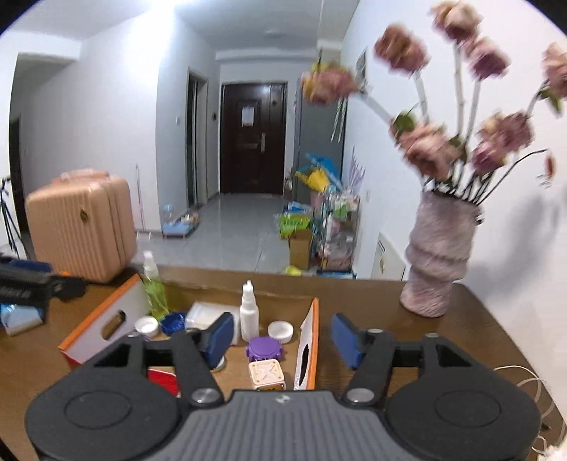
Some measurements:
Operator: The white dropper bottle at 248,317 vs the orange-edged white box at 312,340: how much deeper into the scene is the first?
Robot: That's about 0.06 m.
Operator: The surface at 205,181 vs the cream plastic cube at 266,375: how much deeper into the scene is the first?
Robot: That's about 3.67 m.
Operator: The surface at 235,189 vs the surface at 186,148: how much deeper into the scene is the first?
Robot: That's about 1.48 m.
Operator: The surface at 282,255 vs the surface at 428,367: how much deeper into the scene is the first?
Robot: That's about 2.42 m.
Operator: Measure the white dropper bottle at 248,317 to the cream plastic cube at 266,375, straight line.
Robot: About 0.10 m.
